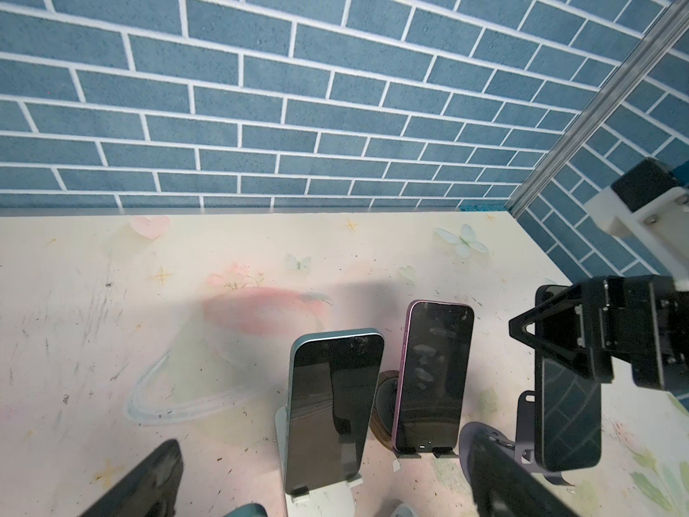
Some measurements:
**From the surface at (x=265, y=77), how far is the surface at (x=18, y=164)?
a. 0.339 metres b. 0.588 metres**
a

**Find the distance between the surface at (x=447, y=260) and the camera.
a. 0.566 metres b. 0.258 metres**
a

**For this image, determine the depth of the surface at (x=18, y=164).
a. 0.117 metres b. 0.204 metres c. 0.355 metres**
c

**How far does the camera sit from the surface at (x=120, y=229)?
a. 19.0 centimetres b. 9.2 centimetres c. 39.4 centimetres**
c

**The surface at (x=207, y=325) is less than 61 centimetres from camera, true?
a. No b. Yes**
b

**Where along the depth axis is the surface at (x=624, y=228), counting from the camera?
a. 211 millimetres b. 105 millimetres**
a

